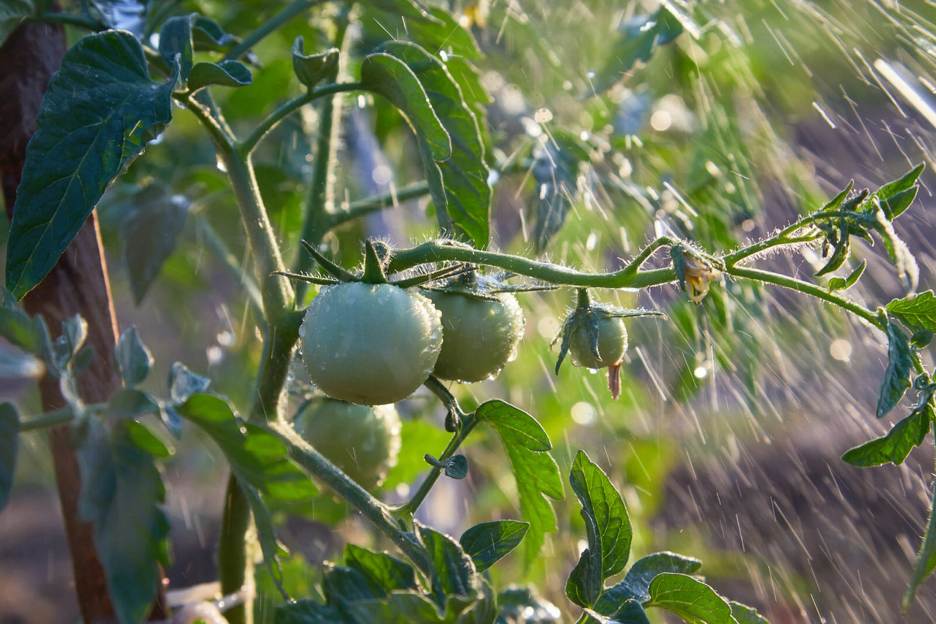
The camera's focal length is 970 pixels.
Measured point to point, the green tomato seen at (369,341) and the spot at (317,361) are two centimetres apart.
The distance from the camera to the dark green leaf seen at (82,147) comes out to thirty centimetres.
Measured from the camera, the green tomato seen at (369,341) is thirty centimetres away.
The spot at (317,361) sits thirty-one centimetres from the camera.
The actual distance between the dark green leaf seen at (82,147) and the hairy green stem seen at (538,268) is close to fifteen centimetres.
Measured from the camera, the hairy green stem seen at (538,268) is thirty-one centimetres away.
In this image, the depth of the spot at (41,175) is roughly thirty centimetres.
